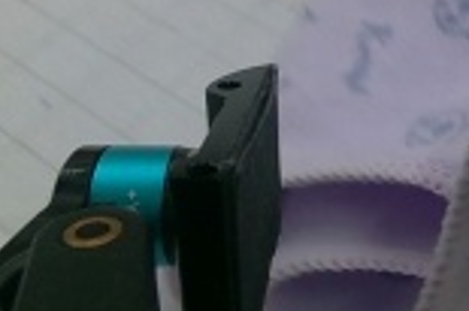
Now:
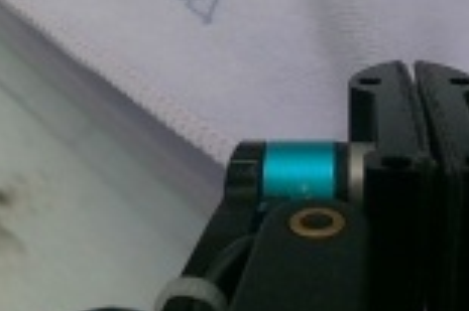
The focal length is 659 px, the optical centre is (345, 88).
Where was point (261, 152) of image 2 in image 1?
on the gripper
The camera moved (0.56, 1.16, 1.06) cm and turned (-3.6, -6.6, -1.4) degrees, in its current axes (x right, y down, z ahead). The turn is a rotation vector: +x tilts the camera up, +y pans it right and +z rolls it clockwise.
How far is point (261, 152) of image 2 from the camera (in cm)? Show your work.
Match in image 1: it moves with the camera, so can't triangulate
Estimated depth ≈ 8.8 cm
